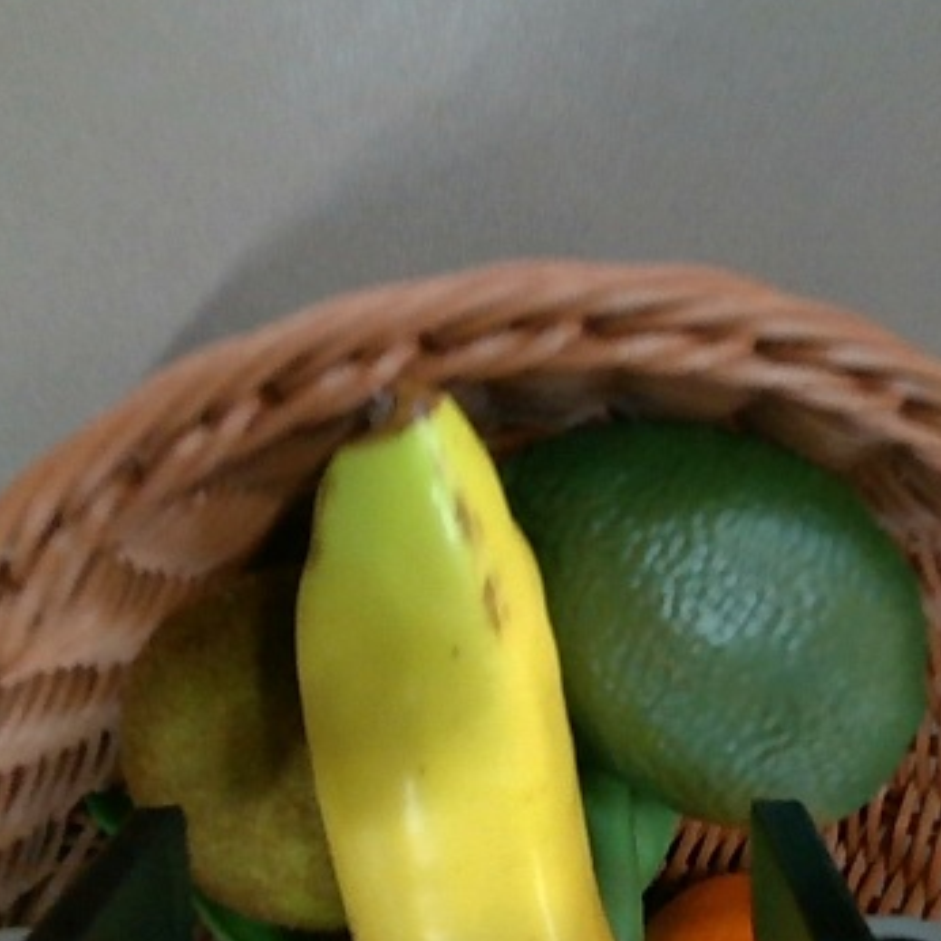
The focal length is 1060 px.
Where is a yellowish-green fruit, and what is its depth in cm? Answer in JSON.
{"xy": [224, 741], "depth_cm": 17.3}
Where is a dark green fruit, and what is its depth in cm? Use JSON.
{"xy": [724, 607], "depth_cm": 16.4}
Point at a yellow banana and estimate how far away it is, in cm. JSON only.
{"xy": [469, 798], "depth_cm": 14.6}
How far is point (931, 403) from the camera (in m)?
0.166
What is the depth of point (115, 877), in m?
0.130
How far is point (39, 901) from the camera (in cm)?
20.0
